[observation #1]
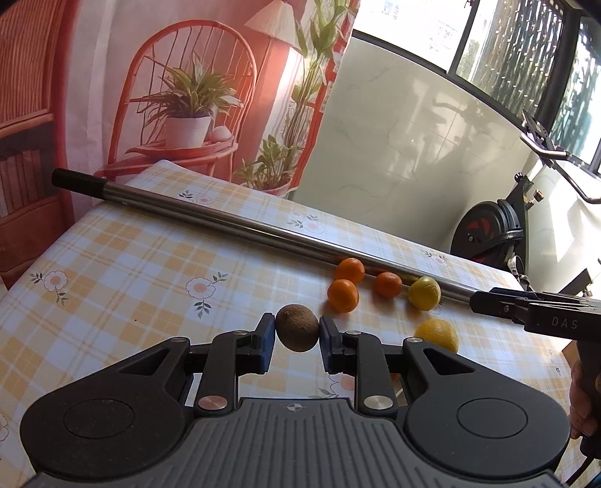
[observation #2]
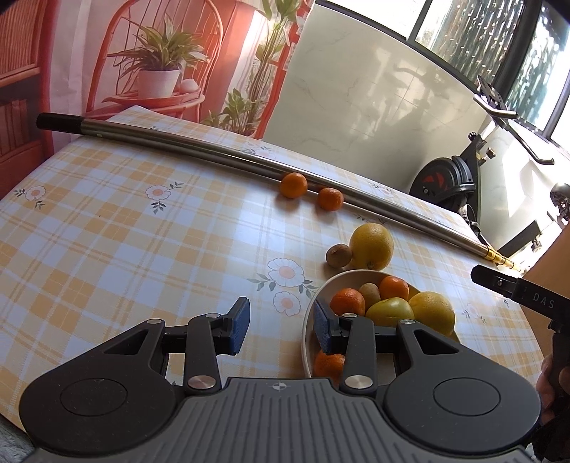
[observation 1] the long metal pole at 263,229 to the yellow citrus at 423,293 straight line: 22.8cm
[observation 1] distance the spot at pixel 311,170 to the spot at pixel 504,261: 103.4cm
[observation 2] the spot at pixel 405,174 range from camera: 153.9cm
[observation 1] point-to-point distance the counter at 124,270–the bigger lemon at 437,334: 33.9cm
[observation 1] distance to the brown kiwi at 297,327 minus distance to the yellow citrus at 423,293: -20.9cm
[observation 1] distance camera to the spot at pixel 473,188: 137.7cm
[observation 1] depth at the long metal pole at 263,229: 36.2cm
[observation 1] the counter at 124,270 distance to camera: 26.4cm
